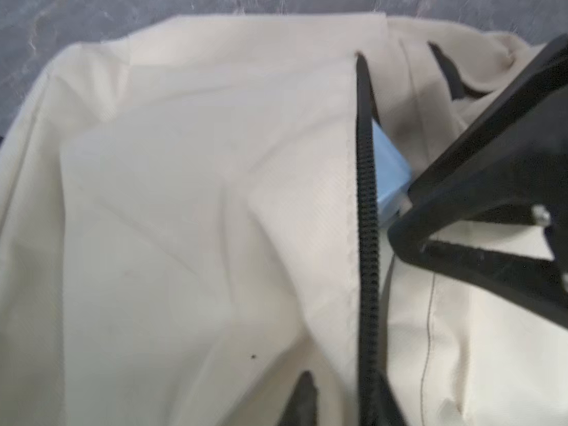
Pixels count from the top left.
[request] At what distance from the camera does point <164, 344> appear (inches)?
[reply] 6.0
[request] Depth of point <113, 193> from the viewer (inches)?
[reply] 6.9
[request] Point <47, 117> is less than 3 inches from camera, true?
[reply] no
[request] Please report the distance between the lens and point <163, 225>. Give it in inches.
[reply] 6.5
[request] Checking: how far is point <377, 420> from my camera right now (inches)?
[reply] 2.9
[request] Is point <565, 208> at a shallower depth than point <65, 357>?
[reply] yes
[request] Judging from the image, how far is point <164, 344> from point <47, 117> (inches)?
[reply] 5.0
